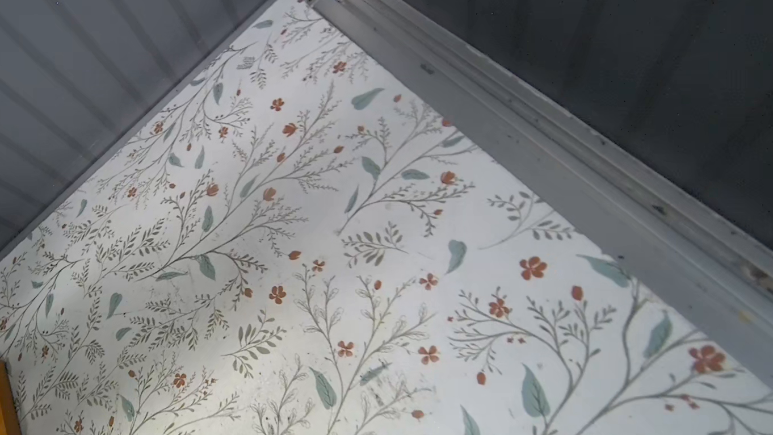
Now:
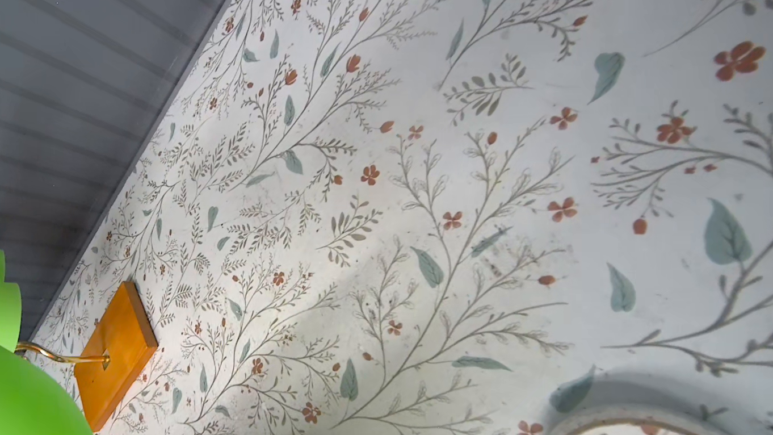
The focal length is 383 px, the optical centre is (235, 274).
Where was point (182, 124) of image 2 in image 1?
[95, 203]
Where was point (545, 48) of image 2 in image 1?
[415, 225]
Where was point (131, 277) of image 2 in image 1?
[2, 354]
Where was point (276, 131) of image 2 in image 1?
[193, 234]
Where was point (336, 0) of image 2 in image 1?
[259, 139]
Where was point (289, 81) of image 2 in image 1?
[210, 193]
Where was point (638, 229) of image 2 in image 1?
[480, 380]
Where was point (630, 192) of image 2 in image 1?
[474, 349]
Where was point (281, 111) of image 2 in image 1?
[200, 217]
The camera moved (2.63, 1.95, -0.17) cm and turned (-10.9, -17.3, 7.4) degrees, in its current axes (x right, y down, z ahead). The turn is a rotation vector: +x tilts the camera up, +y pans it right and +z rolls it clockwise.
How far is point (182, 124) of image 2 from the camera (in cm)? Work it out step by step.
Match in image 1: (95, 203)
Lens distortion: small, but non-square pixels can throw off triangulation
Depth ≈ 55.1 cm
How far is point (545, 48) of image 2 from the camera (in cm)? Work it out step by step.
Match in image 1: (415, 225)
Lens distortion: small, but non-square pixels can throw off triangulation
Depth ≈ 25.3 cm
